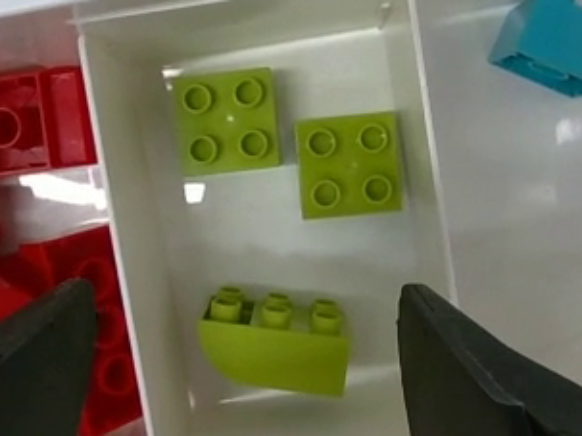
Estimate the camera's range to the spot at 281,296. ~25.8cm
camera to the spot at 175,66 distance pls ~25.4cm
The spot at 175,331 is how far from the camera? ~25.4cm
